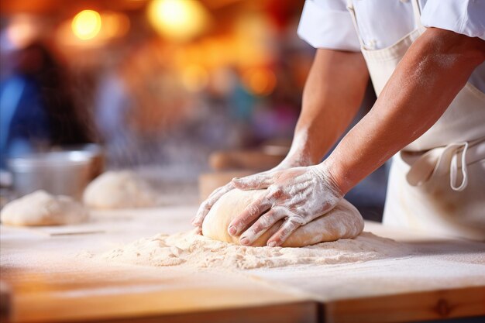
At its longest, the dough @ <298, 238> measures roughly 25 centimeters.
At its longest, the metal bowl measures roughly 19 centimeters.
The metal bowl is at a depth of 230 centimeters.
